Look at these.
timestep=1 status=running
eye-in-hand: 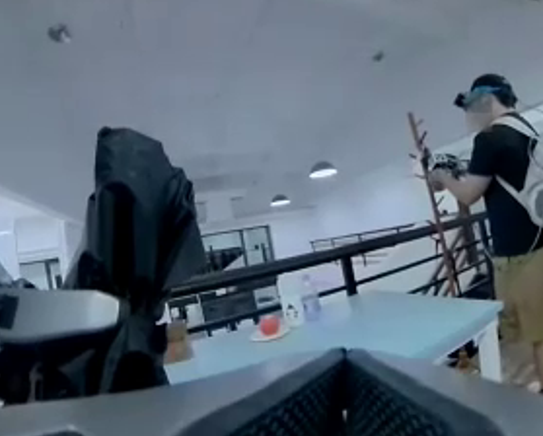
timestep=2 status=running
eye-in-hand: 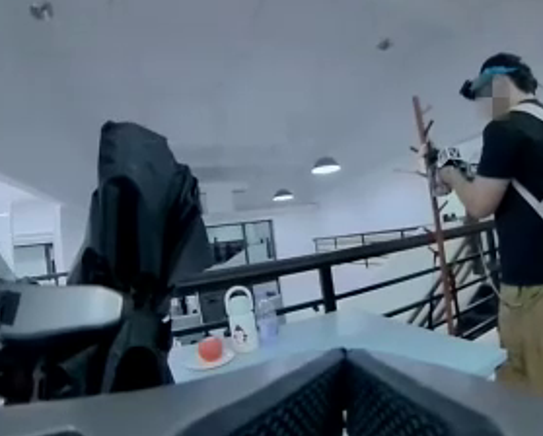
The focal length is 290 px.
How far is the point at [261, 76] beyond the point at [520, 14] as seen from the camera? roughly 6.6 feet
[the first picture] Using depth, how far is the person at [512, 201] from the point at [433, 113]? roughly 12.6 feet
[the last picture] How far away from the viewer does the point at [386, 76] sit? roughly 14.1 feet
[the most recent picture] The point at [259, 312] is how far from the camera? roughly 3.3 feet
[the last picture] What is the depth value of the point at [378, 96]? roughly 15.6 feet
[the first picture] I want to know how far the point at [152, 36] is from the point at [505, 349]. roughly 15.0 feet
